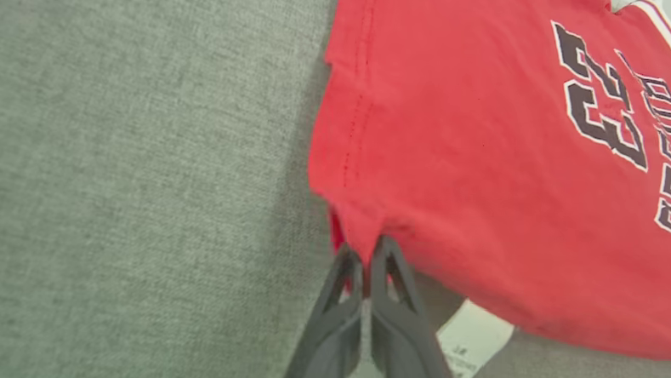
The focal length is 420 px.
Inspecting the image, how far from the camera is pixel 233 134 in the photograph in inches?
5.48

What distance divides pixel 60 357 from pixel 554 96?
0.261m

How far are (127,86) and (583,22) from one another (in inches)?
13.00

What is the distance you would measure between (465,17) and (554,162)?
3.55 inches

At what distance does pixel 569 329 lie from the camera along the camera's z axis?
0.179 m

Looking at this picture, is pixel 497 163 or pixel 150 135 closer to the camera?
pixel 150 135

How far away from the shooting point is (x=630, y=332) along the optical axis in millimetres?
194

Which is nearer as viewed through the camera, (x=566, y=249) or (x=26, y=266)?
(x=26, y=266)

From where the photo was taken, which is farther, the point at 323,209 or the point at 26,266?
the point at 323,209

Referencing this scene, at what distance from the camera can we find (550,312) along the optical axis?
175 millimetres

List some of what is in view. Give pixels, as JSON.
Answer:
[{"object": "white label", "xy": [474, 340]}]

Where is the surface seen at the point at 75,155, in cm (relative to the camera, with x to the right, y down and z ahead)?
(-7.1, -0.9, 11.7)

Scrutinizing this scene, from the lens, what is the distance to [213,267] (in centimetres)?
12.3

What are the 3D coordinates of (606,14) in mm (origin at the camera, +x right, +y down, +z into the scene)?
(232, -150, 352)

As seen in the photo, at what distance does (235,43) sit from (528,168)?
0.479 ft

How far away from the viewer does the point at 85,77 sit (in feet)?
0.411

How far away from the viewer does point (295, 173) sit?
14.4cm

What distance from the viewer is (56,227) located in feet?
0.361
